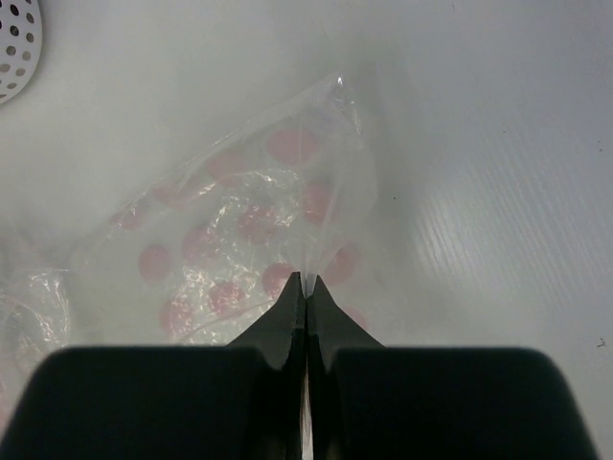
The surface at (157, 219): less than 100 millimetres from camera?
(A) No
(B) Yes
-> (A) No
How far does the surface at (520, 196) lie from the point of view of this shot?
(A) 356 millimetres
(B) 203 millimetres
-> (B) 203 millimetres
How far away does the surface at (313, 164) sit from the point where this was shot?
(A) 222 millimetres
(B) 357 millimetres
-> (A) 222 millimetres
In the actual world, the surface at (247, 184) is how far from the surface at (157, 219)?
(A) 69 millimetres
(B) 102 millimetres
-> (A) 69 millimetres
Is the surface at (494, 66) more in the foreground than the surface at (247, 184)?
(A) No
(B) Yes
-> (B) Yes
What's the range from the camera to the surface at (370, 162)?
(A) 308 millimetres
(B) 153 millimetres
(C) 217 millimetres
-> (C) 217 millimetres
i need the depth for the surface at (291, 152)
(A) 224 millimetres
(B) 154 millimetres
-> (A) 224 millimetres
